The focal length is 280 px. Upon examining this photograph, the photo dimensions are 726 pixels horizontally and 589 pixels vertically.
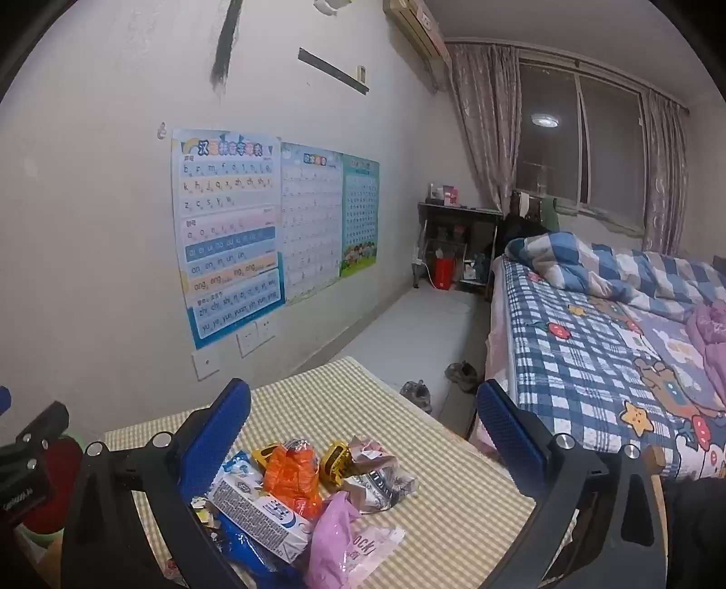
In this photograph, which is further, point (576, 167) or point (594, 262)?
point (576, 167)

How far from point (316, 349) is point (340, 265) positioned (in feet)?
1.343

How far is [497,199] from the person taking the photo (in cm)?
214.1

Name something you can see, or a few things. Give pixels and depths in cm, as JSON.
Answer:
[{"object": "blue checked cover", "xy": [590, 340], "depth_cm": 59.6}, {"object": "pink bag", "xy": [340, 539], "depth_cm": 19.2}, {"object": "dark shelf", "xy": [453, 240], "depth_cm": 240.8}, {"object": "orange wrapper", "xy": [290, 475], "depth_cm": 28.5}, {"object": "white milk carton", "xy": [258, 512], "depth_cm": 20.6}]

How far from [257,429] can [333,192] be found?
3.307ft

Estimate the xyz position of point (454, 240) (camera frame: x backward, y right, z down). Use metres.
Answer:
(-2.405, 0.831, -0.607)

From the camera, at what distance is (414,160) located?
192.4cm

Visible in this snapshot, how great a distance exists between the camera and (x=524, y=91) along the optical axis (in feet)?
5.580

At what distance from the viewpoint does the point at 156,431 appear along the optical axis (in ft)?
1.115

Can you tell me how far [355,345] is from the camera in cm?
153.6

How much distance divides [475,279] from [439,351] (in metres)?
1.082

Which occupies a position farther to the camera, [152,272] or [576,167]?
[576,167]

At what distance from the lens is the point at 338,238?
1.247 metres

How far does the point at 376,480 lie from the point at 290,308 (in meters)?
0.830

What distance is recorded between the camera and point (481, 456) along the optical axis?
352mm

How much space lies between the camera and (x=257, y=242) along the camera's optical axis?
2.699 ft

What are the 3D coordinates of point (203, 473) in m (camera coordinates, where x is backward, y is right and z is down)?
(-0.062, -0.047, 0.049)

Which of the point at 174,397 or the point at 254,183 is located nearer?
the point at 174,397
